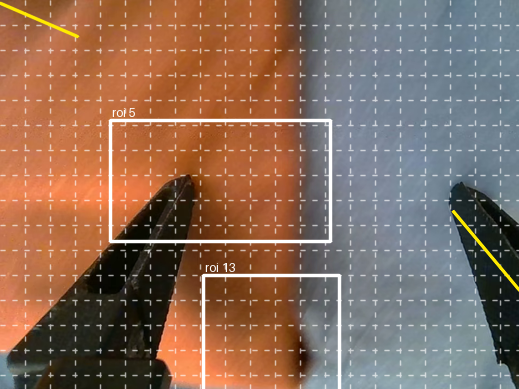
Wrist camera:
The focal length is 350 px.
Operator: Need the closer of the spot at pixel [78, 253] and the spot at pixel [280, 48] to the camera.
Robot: spot at pixel [280, 48]
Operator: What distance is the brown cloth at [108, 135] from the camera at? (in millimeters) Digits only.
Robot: 129
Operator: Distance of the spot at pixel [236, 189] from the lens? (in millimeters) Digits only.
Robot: 129
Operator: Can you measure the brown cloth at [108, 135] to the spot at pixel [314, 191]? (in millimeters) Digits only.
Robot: 76
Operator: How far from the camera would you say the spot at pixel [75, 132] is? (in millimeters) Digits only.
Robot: 131
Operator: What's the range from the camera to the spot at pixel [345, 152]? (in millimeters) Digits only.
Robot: 123
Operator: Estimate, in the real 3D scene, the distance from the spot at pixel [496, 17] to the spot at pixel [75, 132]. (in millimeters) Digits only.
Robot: 145
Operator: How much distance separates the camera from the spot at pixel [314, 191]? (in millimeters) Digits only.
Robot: 130
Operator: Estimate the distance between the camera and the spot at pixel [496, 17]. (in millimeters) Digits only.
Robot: 99
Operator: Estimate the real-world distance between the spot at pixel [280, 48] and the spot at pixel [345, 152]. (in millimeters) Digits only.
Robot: 42
